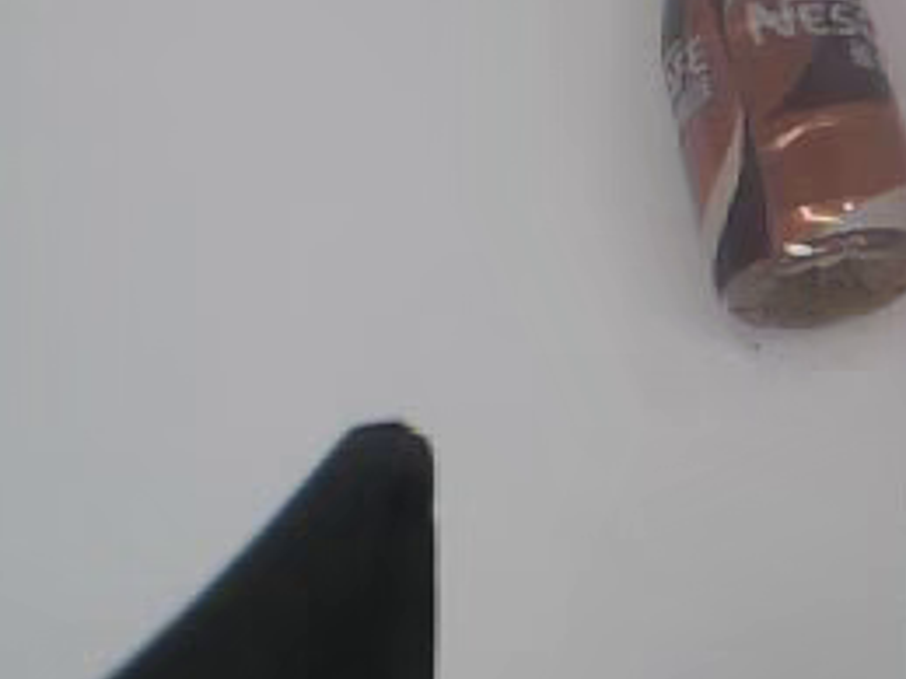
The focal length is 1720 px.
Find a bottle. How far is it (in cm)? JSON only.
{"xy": [788, 120], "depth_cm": 42.0}
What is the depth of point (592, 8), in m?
0.498
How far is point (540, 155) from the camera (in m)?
0.479
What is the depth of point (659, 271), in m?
0.464
